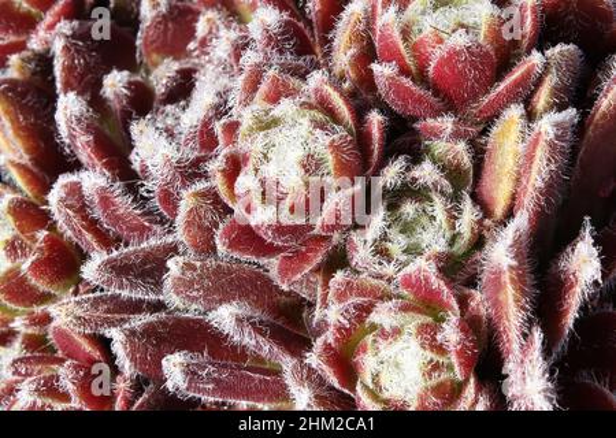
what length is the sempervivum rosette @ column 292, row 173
3.0 centimeters

